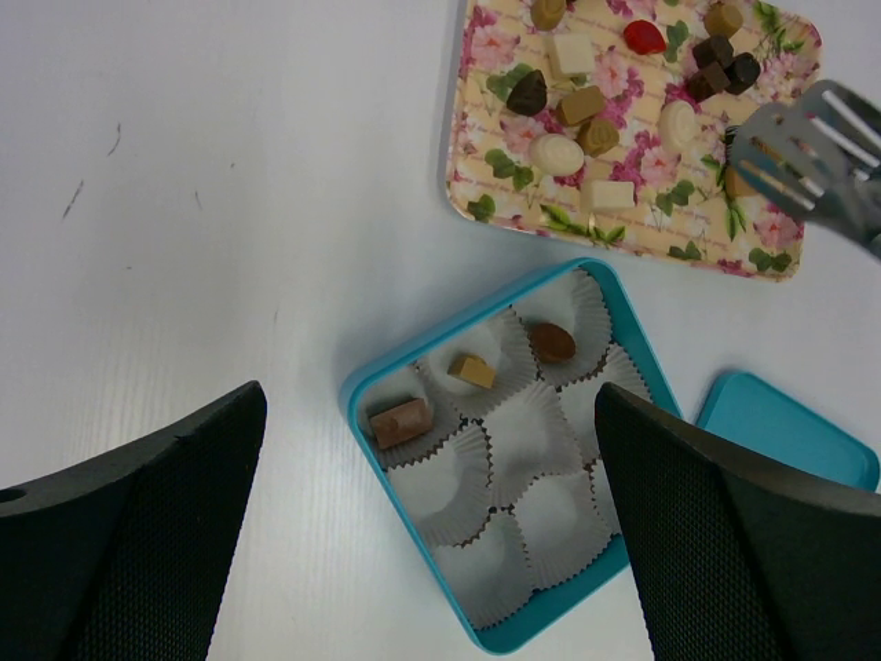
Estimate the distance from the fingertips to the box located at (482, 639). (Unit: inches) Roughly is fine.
About 9 inches.
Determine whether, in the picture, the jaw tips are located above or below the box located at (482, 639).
In the picture, the jaw tips are above the box located at (482, 639).
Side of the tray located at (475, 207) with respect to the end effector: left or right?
Right, I think.
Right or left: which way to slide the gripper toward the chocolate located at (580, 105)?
Right, I think.
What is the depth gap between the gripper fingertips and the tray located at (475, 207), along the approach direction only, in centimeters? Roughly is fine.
21 centimeters.
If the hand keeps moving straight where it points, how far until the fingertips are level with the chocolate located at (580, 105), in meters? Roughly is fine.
0.27 meters ahead.
